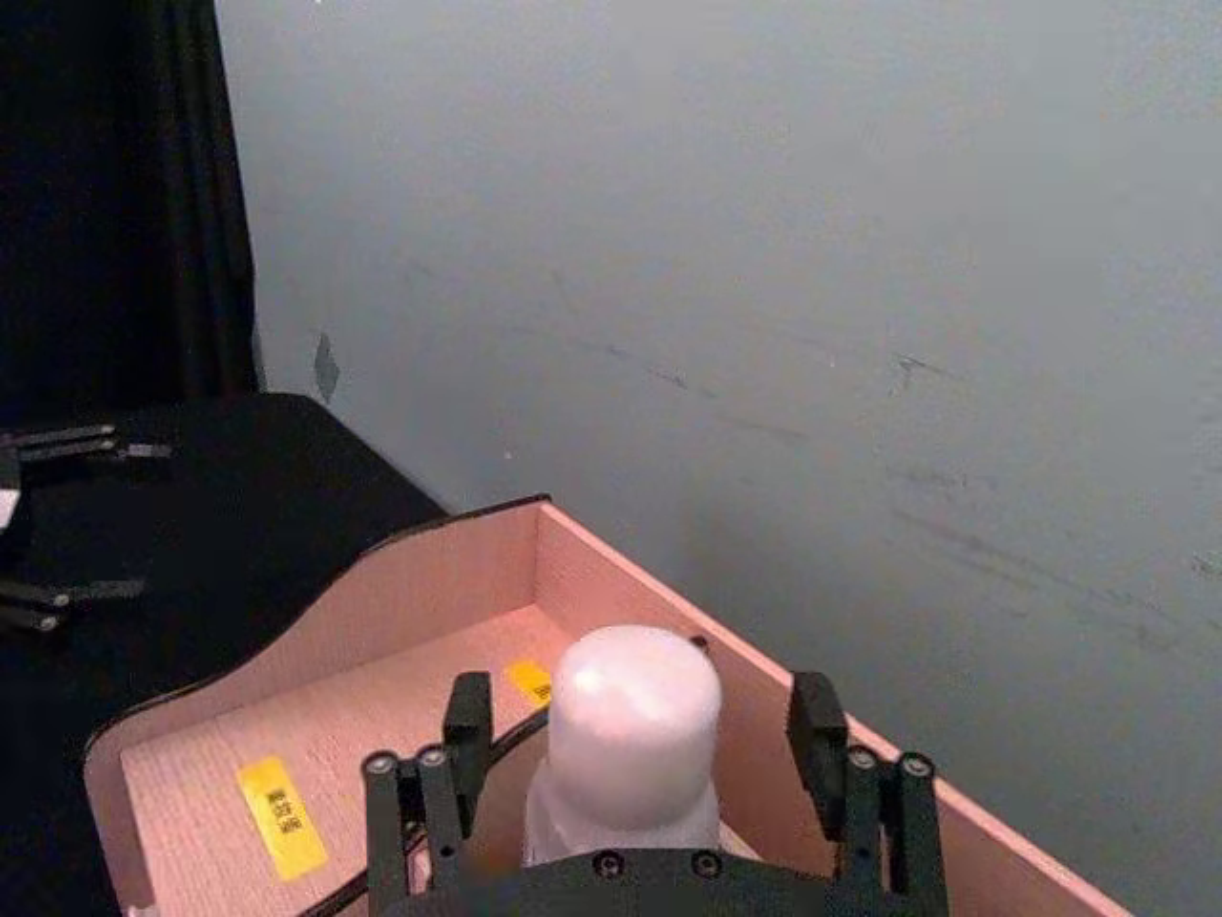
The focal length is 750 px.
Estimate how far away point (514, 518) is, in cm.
33.1
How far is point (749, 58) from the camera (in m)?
0.307
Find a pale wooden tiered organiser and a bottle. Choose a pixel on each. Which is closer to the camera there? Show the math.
Pale wooden tiered organiser: at (493, 591), depth ≈ 34.0 cm
Bottle: at (621, 782), depth ≈ 14.4 cm
Compare the depths: 14.4 < 34.0
Closer to the camera: bottle
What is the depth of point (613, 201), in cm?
38.9
